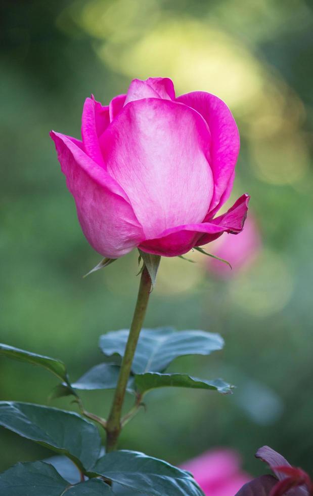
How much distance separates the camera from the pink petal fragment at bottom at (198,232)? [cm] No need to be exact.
The camera is separated from the pink petal fragment at bottom at (198,232) by 32 cm.

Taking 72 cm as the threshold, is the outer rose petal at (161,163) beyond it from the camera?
No.

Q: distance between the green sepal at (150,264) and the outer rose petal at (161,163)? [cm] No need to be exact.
The actual distance between the green sepal at (150,264) and the outer rose petal at (161,163) is close to 4 cm.

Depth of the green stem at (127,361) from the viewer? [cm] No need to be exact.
The camera is separated from the green stem at (127,361) by 34 cm.

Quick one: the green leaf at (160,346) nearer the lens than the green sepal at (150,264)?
No.

